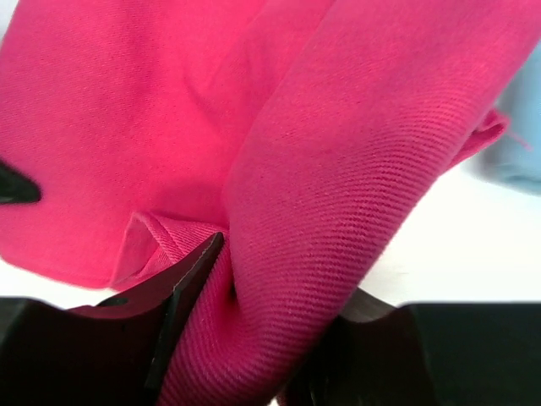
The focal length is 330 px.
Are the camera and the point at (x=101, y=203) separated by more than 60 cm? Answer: no
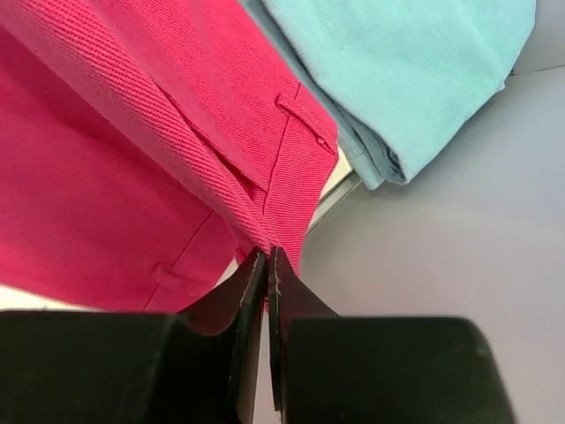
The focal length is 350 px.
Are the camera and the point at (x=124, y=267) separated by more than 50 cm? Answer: no
